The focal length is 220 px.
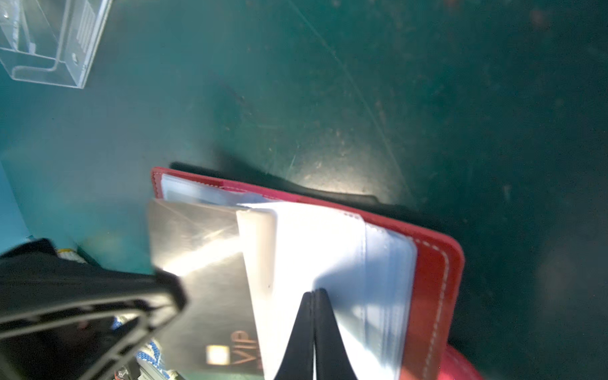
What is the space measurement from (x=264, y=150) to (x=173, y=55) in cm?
6.6

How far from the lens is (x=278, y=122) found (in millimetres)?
89

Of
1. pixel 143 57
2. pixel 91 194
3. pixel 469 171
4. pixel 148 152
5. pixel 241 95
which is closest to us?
pixel 469 171

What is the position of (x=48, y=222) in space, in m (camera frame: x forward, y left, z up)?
(0.326, 0.358, -0.043)

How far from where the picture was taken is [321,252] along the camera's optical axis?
8.6 cm

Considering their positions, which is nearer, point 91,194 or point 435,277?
point 435,277

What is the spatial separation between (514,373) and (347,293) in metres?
0.056

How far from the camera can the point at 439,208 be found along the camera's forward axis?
0.069 metres

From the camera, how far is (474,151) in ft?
0.199

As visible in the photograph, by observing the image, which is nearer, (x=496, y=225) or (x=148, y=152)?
(x=496, y=225)

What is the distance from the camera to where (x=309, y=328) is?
0.075m

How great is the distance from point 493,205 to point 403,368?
0.203 feet

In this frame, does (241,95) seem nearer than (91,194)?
Yes

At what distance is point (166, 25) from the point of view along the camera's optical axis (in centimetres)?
10.5

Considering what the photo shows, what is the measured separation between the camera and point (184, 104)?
114mm

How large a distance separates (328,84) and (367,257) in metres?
0.057

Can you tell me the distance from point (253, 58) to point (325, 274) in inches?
3.26

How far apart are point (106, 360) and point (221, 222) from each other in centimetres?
9.0

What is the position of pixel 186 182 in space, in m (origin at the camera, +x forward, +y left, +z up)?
(0.119, 0.061, 0.004)

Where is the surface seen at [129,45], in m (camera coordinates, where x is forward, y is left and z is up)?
(0.123, 0.096, 0.074)

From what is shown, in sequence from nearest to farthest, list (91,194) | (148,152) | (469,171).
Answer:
(469,171) → (148,152) → (91,194)

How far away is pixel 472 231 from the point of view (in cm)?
6.6

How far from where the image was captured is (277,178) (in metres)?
0.097
